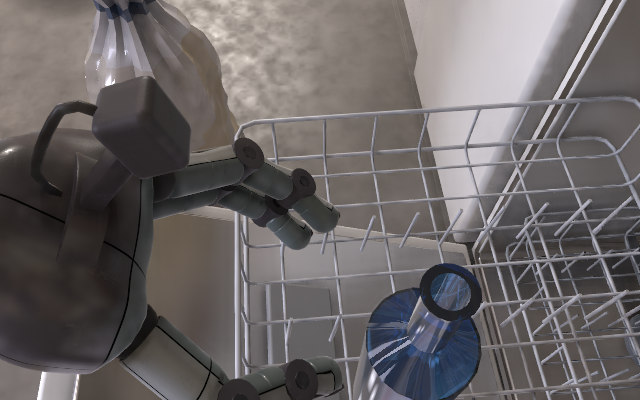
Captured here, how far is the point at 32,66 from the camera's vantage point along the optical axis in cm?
143.0

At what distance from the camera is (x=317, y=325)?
75.3 cm

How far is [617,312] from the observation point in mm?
938

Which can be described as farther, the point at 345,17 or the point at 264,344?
the point at 345,17

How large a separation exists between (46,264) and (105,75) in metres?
0.717

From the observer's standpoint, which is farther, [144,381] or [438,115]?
[438,115]

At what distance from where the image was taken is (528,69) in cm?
70.4

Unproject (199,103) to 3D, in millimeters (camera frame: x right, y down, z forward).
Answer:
(-197, -158, 875)

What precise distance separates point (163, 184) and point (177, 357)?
6.8cm

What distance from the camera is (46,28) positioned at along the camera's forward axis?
150.8 cm

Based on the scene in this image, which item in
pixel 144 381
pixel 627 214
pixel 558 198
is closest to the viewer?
pixel 144 381

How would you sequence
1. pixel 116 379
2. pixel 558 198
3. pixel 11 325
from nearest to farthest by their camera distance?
pixel 11 325 < pixel 116 379 < pixel 558 198

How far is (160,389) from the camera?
0.634 feet

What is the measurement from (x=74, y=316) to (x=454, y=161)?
96.2 cm

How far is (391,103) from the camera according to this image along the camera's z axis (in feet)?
4.459

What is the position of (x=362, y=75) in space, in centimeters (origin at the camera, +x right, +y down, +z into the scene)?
(11.2, -32.9, 141.0)

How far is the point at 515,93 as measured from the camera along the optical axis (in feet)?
2.462

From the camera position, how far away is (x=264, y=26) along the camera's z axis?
1.510 meters

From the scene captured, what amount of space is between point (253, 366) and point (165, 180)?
36.3 cm

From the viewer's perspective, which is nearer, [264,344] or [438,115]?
[264,344]

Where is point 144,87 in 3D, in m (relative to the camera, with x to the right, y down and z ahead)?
(-0.048, -0.031, 0.145)

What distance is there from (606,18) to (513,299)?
54.8 centimetres

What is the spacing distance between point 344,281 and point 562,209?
1.233 feet
